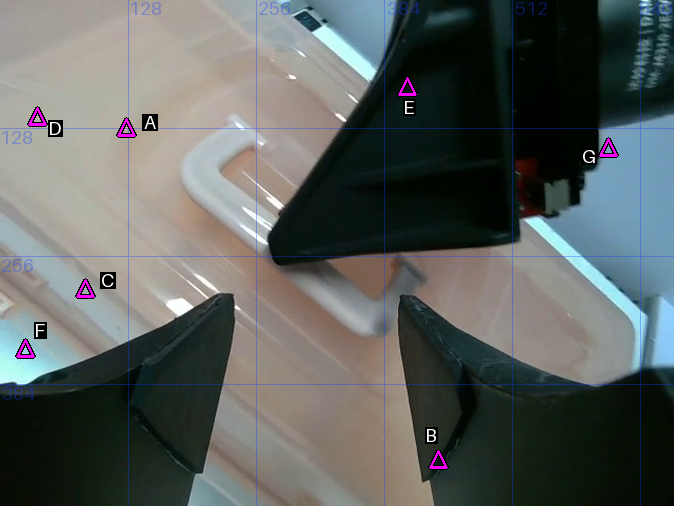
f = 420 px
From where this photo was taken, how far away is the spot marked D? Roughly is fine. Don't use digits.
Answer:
twenty-three centimetres
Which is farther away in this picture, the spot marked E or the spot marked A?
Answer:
the spot marked A
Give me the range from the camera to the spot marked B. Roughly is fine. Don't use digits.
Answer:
nine centimetres
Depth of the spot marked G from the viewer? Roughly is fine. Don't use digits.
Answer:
fifty-six centimetres
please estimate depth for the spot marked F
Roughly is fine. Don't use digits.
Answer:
twenty-one centimetres
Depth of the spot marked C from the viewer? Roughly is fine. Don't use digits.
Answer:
twenty-one centimetres
